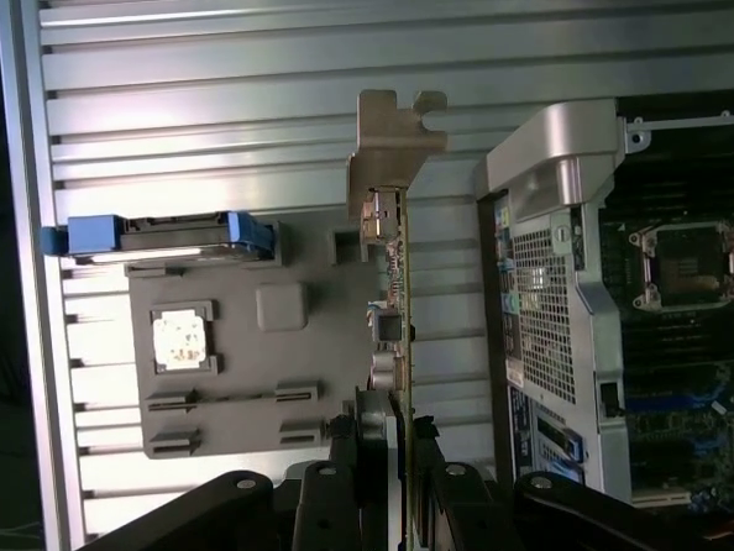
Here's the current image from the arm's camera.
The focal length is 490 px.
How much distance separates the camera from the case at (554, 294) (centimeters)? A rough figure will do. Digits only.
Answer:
32
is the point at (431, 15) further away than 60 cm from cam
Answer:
No.
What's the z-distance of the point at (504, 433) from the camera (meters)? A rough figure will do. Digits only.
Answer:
0.42
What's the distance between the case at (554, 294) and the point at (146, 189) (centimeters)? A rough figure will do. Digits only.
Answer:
35
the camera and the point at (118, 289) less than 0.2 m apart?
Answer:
No.
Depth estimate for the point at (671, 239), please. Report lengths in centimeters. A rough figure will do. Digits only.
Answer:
43
